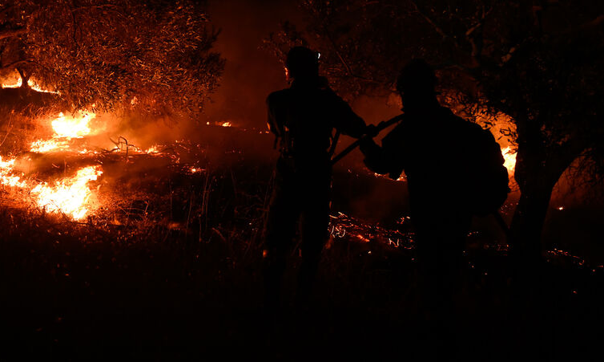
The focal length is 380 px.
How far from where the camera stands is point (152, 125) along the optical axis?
2010cm

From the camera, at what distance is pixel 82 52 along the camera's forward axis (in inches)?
332

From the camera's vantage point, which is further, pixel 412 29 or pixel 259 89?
pixel 259 89

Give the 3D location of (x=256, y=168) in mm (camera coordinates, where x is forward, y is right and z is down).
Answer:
(14715, -1746, -490)

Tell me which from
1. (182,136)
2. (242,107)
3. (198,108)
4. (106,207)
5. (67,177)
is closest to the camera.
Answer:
(106,207)

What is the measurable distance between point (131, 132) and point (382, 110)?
16081 millimetres

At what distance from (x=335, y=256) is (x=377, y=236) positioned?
574cm

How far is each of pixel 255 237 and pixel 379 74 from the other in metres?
7.23

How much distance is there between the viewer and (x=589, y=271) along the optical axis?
10.0 m

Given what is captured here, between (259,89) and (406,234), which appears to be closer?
(406,234)

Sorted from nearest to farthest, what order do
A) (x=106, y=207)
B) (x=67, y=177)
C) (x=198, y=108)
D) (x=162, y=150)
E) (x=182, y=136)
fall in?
(x=106, y=207)
(x=67, y=177)
(x=198, y=108)
(x=162, y=150)
(x=182, y=136)

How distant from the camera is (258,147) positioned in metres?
20.1

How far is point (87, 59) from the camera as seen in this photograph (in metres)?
8.50

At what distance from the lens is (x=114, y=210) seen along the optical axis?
7.81m

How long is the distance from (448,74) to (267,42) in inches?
201

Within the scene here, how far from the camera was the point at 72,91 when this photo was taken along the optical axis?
878 centimetres

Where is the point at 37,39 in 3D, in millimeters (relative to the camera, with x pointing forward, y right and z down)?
(8570, -5990, -3188)

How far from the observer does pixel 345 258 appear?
19.2 feet

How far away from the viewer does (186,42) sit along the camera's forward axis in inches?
418

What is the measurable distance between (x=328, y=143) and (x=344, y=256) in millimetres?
2674

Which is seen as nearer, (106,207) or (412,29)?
(106,207)

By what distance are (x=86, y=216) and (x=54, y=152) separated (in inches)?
301

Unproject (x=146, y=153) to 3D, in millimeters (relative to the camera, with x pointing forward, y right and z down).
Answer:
(15401, -6293, -1102)
